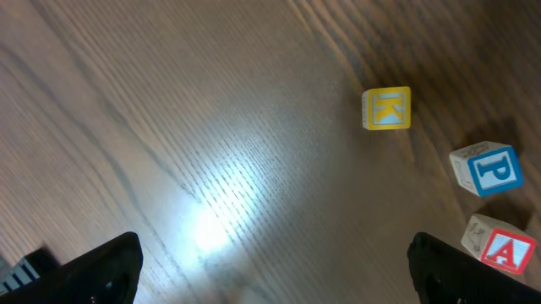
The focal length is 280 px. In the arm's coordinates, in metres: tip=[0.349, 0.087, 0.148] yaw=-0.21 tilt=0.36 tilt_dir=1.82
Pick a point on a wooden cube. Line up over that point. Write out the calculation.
Wooden cube: at (496, 241)
Where the gripper would land: (300, 167)
Error right in the image ≈ 0.146 m
Error up in the image ≈ -0.042 m
Image right, in the arm's axes = (cos(yaw), sin(yaw)) = (cos(-0.21), sin(-0.21)) = (0.978, -0.208)
Image up, in the arm's axes = (-sin(yaw), cos(yaw)) = (0.208, 0.978)
Move = error right * image right + error up * image up = 0.146 * (0.978, -0.208) + (-0.042) * (0.208, 0.978) = (0.134, -0.071) m
New position = tip + move = (0.349, 0.087) + (0.134, -0.071) = (0.483, 0.016) m
Distance to move = sqrt(0.134^2 + (-0.071)^2) = 0.152 m
Lined up to begin with (within 0.02 m)? 0.152 >= 0.02, so no
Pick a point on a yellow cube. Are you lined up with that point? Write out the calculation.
Yellow cube: at (387, 100)
Where the gripper would land: (300, 167)
Error right in the image ≈ 0.063 m
Error up in the image ≈ 0.058 m
Image right, in the arm's axes = (cos(yaw), sin(yaw)) = (cos(-0.21), sin(-0.21)) = (0.978, -0.208)
Image up, in the arm's axes = (-sin(yaw), cos(yaw)) = (0.208, 0.978)
Move = error right * image right + error up * image up = 0.063 * (0.978, -0.208) + 0.058 * (0.208, 0.978) = (0.074, 0.044) m
New position = tip + move = (0.349, 0.087) + (0.074, 0.044) = (0.423, 0.131) m
Distance to move = sqrt(0.074^2 + 0.044^2) = 0.086 m
Lined up (within 0.02 m)? 0.086 >= 0.02, so no
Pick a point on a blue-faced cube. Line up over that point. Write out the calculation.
Blue-faced cube: at (483, 161)
Where the gripper would land: (300, 167)
Error right in the image ≈ 0.132 m
Error up in the image ≈ 0.016 m
Image right, in the arm's axes = (cos(yaw), sin(yaw)) = (cos(-0.21), sin(-0.21)) = (0.978, -0.208)
Image up, in the arm's axes = (-sin(yaw), cos(yaw)) = (0.208, 0.978)
Move = error right * image right + error up * image up = 0.132 * (0.978, -0.208) + 0.016 * (0.208, 0.978) = (0.132, -0.012) m
New position = tip + move = (0.349, 0.087) + (0.132, -0.012) = (0.481, 0.075) m
Distance to move = sqrt(0.132^2 + (-0.012)^2) = 0.133 m
Lined up to begin with (within 0.02 m)? 0.133 >= 0.02, so no
